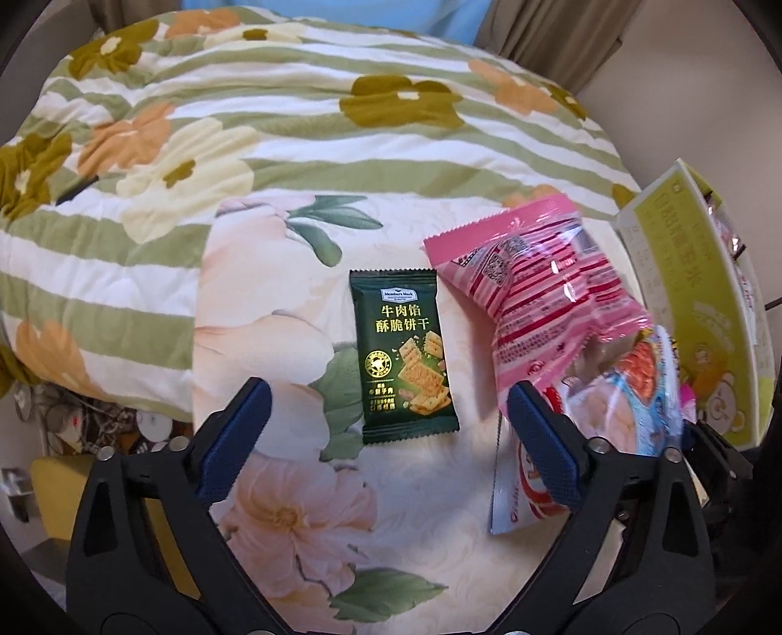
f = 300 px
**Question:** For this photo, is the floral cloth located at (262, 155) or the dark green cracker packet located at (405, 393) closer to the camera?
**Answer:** the dark green cracker packet

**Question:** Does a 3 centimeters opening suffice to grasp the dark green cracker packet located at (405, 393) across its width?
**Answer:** no

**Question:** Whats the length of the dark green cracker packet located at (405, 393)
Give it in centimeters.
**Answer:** ~9.7 centimeters

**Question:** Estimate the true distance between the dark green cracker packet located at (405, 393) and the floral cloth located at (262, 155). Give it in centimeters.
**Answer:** ~44.1 centimeters

